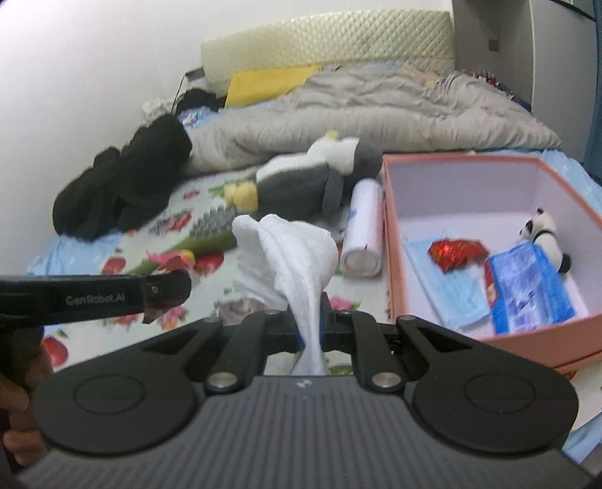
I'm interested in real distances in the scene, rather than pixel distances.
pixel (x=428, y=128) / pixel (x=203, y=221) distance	59.9 cm
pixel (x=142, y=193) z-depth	65.2 cm
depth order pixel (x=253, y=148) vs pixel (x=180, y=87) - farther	pixel (x=180, y=87)
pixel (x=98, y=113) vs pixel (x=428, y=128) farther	pixel (x=98, y=113)
